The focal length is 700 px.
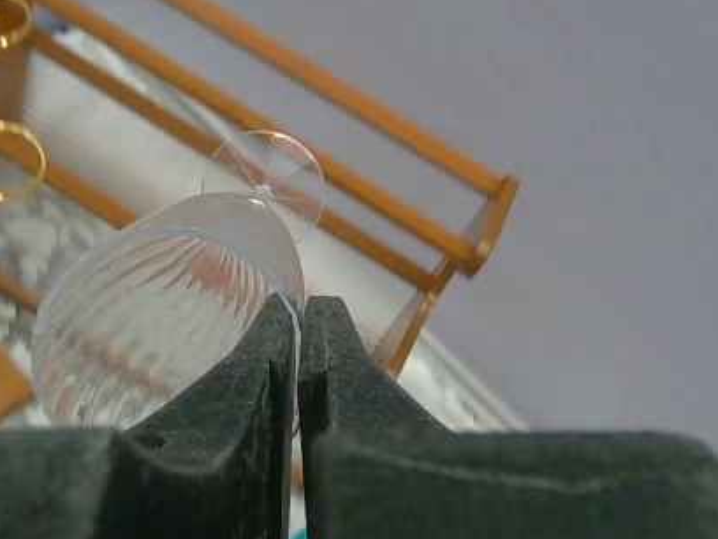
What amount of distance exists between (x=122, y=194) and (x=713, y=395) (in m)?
0.638

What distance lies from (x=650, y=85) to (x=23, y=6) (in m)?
0.564

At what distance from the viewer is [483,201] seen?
57.9cm

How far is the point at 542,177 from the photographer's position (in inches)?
25.44

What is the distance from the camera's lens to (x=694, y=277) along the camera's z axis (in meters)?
0.601

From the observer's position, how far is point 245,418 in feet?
0.273

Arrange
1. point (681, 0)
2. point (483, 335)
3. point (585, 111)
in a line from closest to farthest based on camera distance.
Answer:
point (681, 0) → point (585, 111) → point (483, 335)

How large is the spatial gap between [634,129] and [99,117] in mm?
611

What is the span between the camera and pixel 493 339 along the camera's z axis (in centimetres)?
77.9

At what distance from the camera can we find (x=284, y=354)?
10.9 centimetres

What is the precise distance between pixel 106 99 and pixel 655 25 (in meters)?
0.637

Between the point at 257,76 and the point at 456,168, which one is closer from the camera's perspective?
the point at 456,168

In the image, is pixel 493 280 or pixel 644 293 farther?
pixel 493 280

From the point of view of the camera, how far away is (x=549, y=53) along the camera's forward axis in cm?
58.6

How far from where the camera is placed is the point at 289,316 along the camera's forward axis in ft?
0.418

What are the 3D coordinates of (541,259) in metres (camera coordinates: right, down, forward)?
(0.179, -0.010, 0.690)

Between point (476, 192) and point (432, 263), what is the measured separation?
0.412 feet

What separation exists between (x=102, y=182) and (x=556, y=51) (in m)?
0.508

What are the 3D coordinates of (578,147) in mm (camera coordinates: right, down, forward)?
(193, -108, 611)

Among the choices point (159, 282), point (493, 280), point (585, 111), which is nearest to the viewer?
point (159, 282)

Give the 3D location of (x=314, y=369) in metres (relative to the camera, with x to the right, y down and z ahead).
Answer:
(-0.007, 0.014, 0.101)

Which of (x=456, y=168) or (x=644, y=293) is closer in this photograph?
(x=456, y=168)

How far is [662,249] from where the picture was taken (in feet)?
1.991
